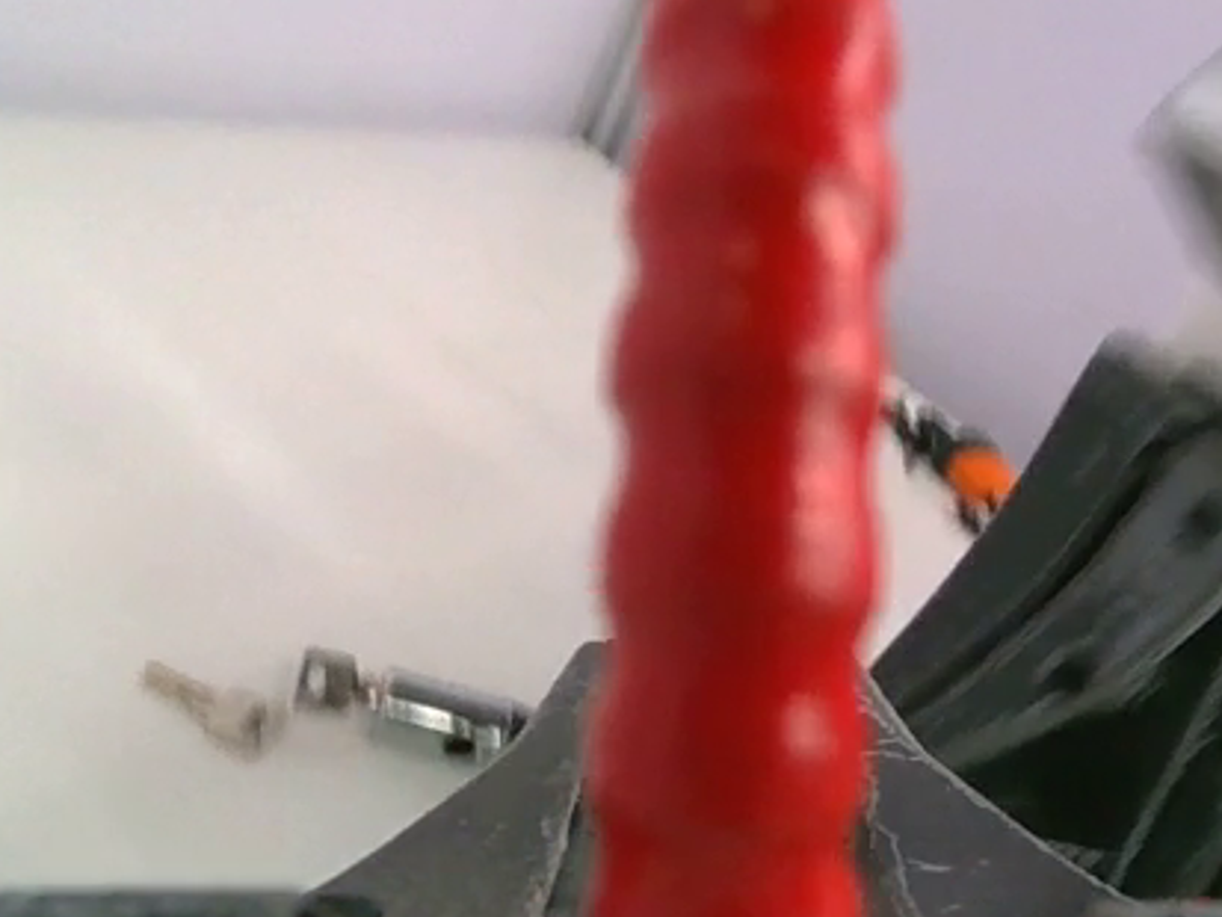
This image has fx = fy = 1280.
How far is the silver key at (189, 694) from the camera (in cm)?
37.0
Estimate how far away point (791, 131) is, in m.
0.07
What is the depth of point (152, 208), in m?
0.58
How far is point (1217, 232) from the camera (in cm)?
20.7
